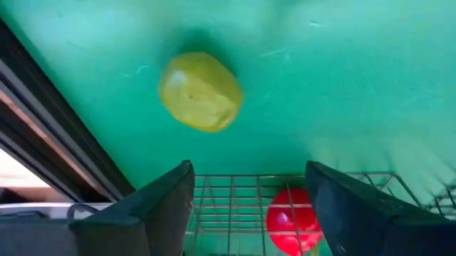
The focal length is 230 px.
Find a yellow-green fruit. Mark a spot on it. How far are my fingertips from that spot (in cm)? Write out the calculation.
Where the fingertips would meet: at (251, 170), depth ≈ 11.0 cm
Yellow-green fruit: at (200, 91), depth ≈ 12.8 cm
Ahead = object depth - fingertip depth = 12.8 - 11.0 = 1.8 cm
Right of the fingertips ≈ -2.6 cm
Down from the fingertips ≈ -4.1 cm
Straight-line distance = √(ahead² + right² + down²) = √(1.8² + (-2.6)² + (-4.1)²) = 5.2 cm
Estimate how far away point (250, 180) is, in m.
0.26
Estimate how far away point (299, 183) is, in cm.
25.7
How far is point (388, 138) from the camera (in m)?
0.20
